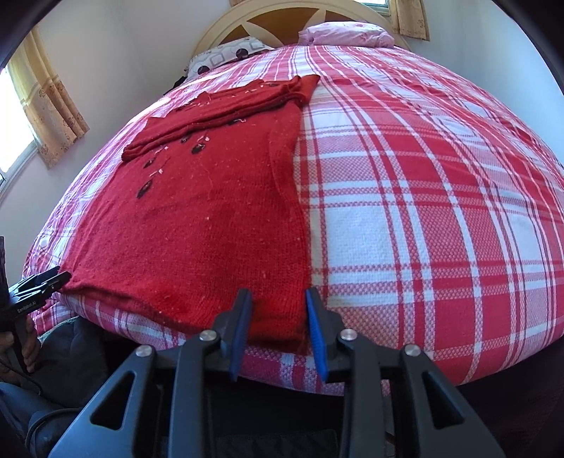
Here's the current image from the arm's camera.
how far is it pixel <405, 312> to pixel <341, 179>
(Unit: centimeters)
Straight line: 11 cm.
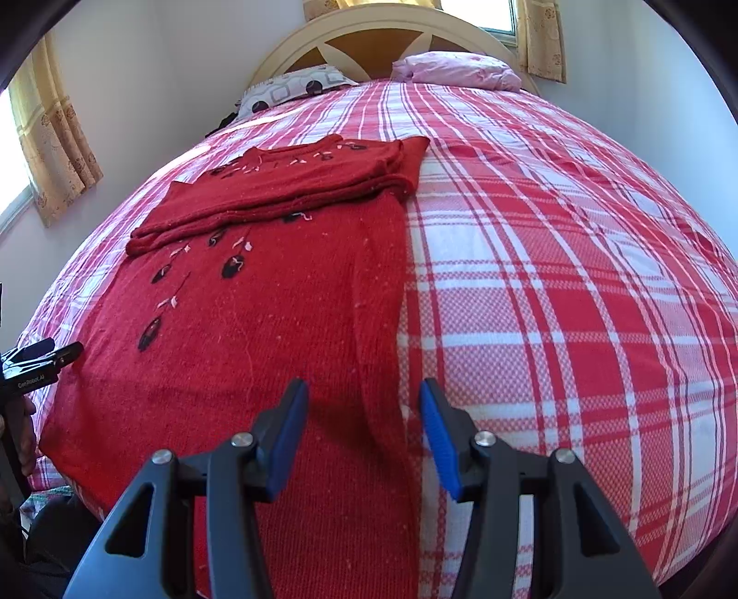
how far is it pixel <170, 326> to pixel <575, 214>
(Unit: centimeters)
Straight line: 35 cm.
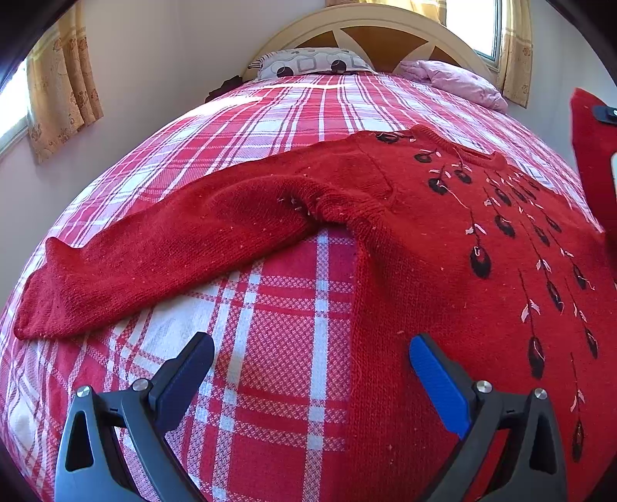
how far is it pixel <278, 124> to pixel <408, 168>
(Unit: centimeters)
Straight line: 22 cm.
